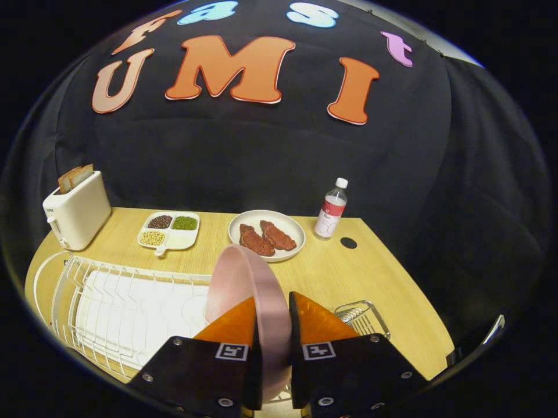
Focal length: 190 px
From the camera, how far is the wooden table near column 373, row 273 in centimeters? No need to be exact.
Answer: 42 centimeters
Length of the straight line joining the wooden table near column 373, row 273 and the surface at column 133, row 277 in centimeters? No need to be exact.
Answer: 54 centimeters
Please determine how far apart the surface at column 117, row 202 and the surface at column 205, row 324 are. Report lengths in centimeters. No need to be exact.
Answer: 67 centimeters
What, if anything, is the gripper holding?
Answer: The gripper is holding a pink, curved object that resembles a plate or shallow dish.
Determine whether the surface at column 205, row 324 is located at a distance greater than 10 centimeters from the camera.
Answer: Yes
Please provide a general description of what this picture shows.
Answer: A wide-angle view shows a gripper above a light wooden table set with a toaster, a dish rack, a divided dish of small foods, a plate of what looks like meat and a bottle, in front of a black backdrop decorated with colorful letters.
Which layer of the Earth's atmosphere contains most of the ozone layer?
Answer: The stratosphere
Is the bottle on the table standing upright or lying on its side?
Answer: The bottle is standing upright.
